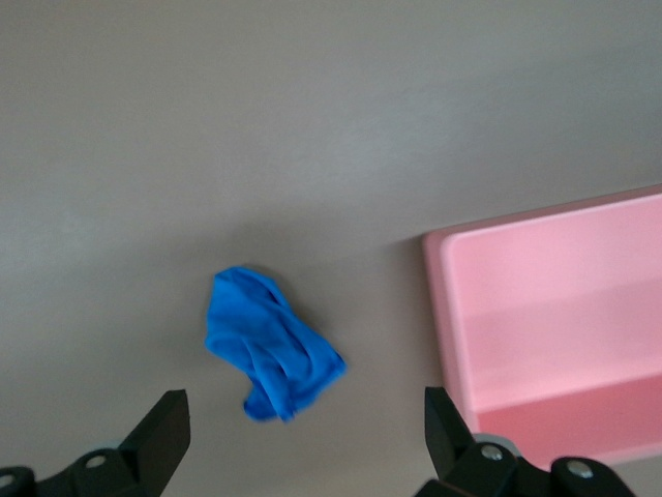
[INFO] depth of point 220,287: 41.2 centimetres.
[INFO] point 272,18 observed depth: 38.6 centimetres.
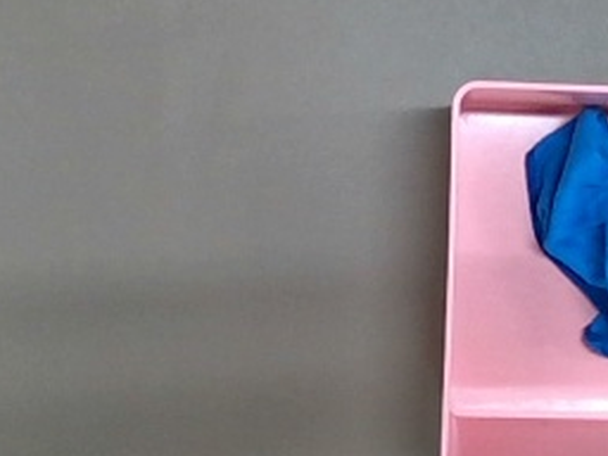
[INFO] depth of point 65,307: 66.7 centimetres.
[INFO] point 98,13 observed depth: 64.5 centimetres.
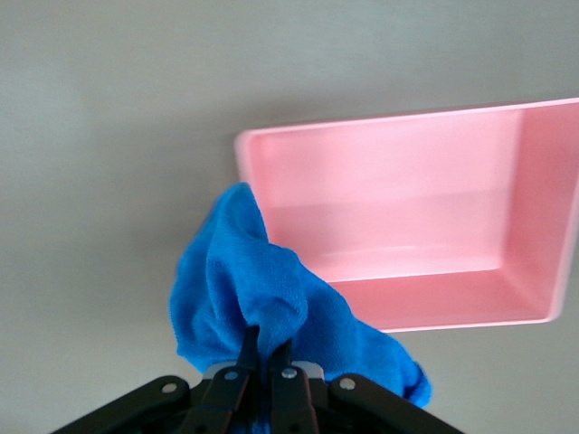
[INFO] depth of point 233,286: 15.7 centimetres.
[INFO] point 515,142 observed depth: 40.8 centimetres.
